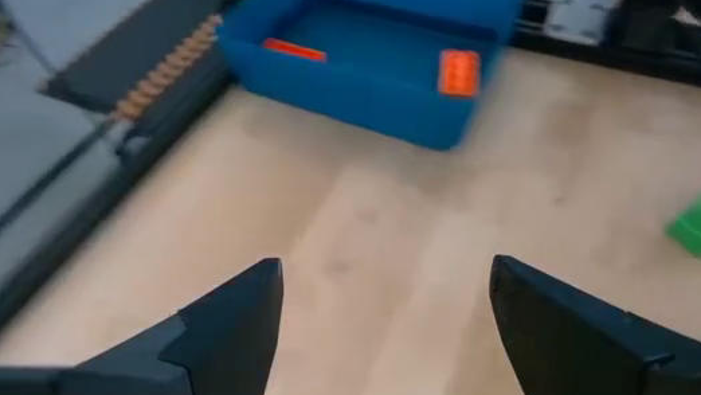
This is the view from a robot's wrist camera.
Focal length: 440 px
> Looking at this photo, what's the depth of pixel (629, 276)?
12.1 inches
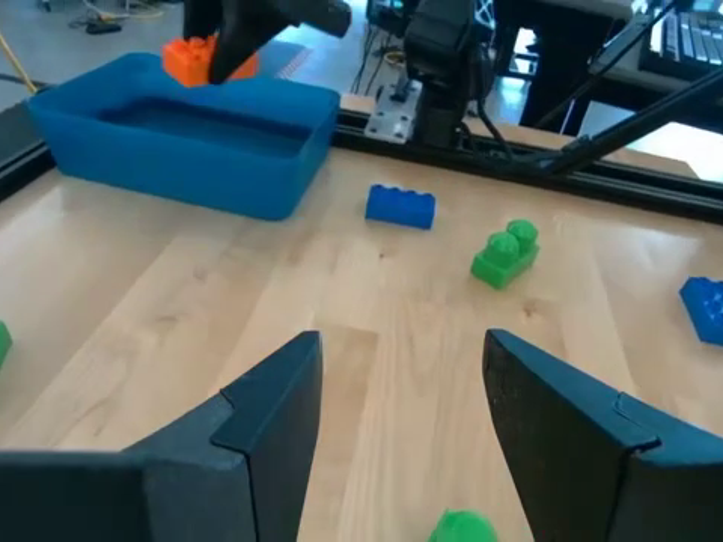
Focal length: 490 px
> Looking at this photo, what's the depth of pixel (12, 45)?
116.1 inches
